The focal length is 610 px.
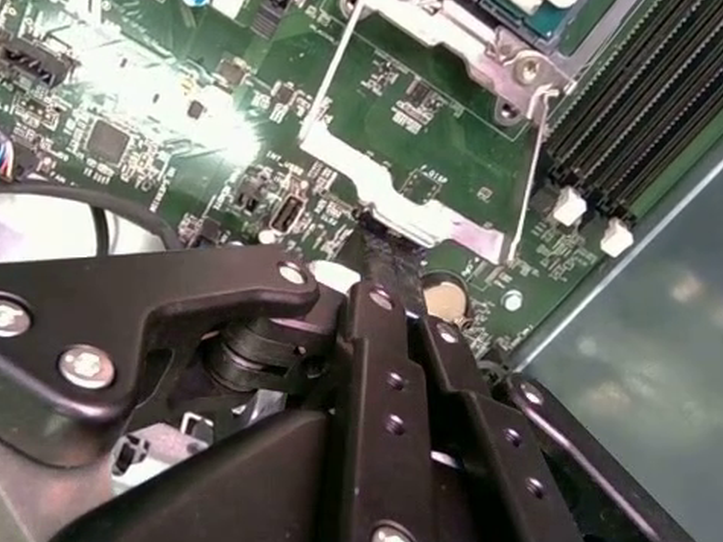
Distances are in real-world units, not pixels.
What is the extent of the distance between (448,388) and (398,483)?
0.036 m

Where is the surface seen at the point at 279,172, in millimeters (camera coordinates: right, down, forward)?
(-26, -31, 195)

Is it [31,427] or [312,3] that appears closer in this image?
[31,427]

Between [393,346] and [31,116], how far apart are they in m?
0.144

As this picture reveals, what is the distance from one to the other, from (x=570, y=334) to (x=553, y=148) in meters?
0.067

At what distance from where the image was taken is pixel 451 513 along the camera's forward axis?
83 mm

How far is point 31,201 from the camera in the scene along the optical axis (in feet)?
0.685

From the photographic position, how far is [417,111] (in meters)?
0.188

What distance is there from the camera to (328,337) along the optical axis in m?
0.117

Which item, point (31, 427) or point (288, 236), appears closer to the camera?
point (31, 427)

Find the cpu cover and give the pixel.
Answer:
(410, 204)

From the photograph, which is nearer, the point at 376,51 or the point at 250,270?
the point at 250,270

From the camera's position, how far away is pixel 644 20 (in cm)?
17.8

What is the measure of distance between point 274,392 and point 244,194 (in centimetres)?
9.8

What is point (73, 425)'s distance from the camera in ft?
0.208

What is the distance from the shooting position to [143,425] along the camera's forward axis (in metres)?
0.093

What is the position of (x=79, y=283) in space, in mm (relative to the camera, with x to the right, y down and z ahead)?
(-39, 2, 81)

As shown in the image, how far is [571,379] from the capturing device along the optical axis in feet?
0.675
